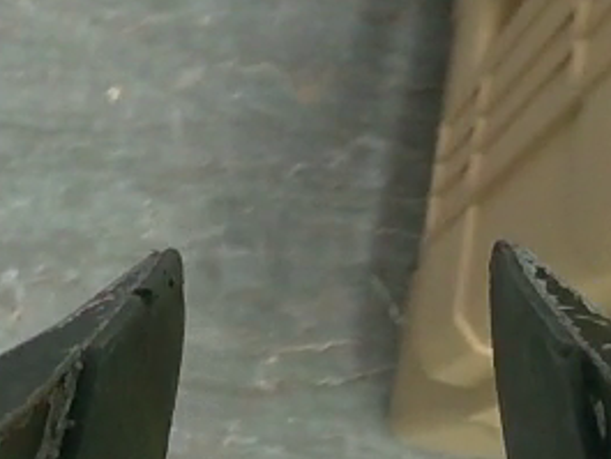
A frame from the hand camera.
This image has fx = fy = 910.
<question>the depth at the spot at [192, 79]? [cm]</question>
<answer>59.0 cm</answer>
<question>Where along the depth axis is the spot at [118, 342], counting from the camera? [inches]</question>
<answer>4.3 in</answer>
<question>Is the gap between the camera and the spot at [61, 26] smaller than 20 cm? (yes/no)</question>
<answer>no</answer>
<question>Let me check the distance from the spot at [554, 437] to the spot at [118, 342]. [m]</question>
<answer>0.052 m</answer>
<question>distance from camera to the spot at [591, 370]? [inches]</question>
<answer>3.7 in</answer>
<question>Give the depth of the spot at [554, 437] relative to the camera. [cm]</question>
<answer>10.4 cm</answer>
